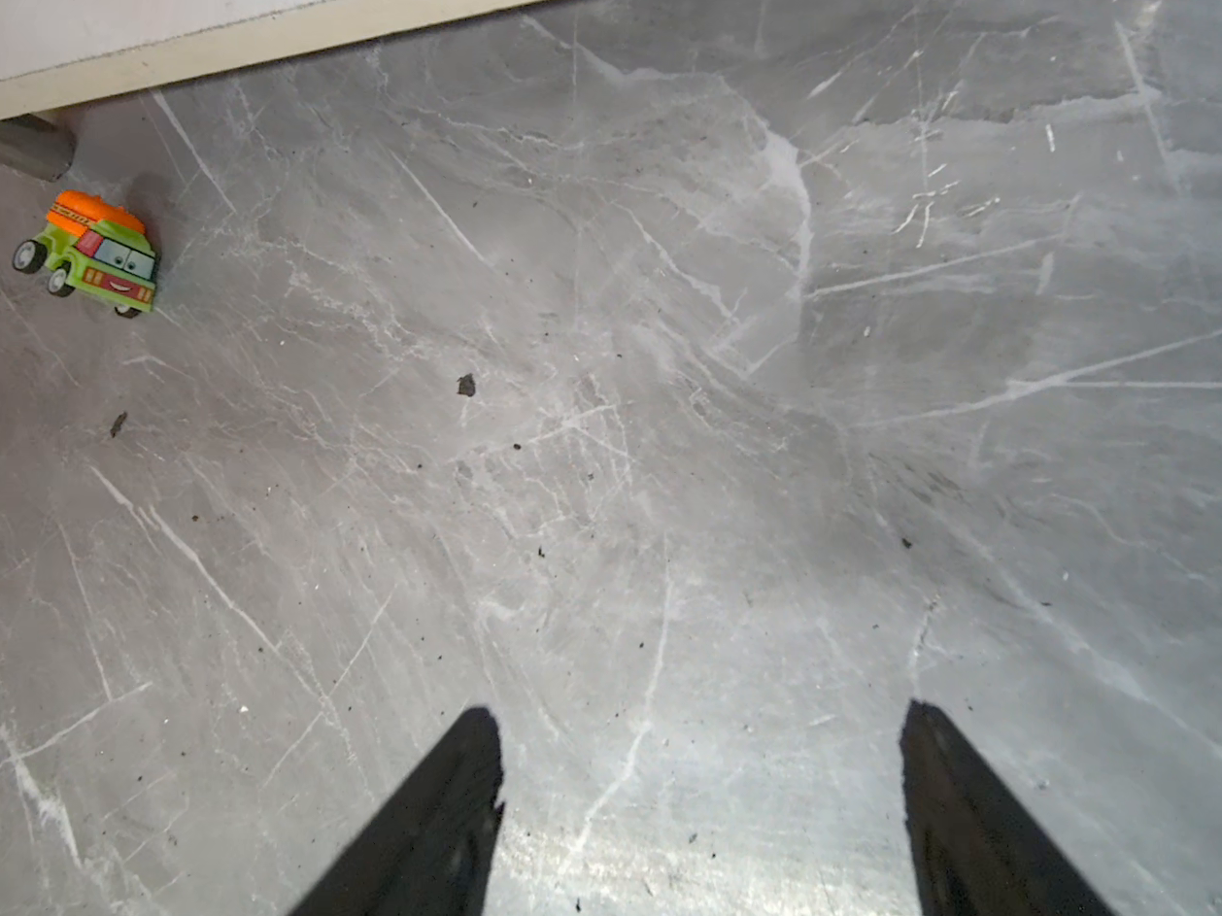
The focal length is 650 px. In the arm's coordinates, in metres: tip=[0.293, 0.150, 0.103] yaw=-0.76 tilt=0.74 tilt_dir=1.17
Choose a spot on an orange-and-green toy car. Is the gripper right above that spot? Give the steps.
Orange-and-green toy car: pixel (95, 254)
Going straight down, the gripper lands at: (794, 633)
Offset right in the image ≈ -0.264 m
Offset up in the image ≈ 0.124 m
Image right, in the arm's axes = (cos(yaw), sin(yaw)) = (cos(-0.76), sin(-0.76)) = (0.725, -0.689)
Image up, in the arm's axes = (-sin(yaw), cos(yaw)) = (0.689, 0.725)
Move = offset right * image right + offset up * image up = -0.264 * (0.725, -0.689) + 0.124 * (0.689, 0.725) = (-0.106, 0.272) m
Target = tip + move = (0.293, 0.150) + (-0.106, 0.272) = (0.187, 0.422) m
Length of the move = sqrt((-0.106)^2 + 0.272^2) = 0.292 m
Lined up (within 0.02 m)? 0.292 >= 0.02, so no
